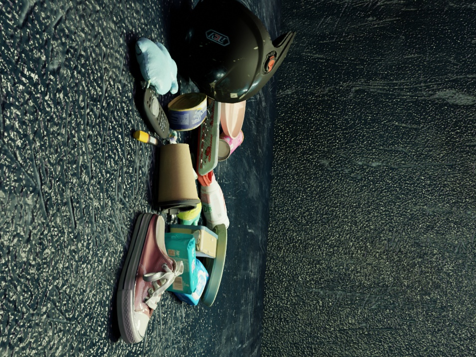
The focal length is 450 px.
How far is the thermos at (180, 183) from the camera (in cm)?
94.8
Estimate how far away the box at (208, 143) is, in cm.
119.5
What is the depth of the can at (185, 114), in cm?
102.0
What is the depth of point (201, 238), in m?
1.060
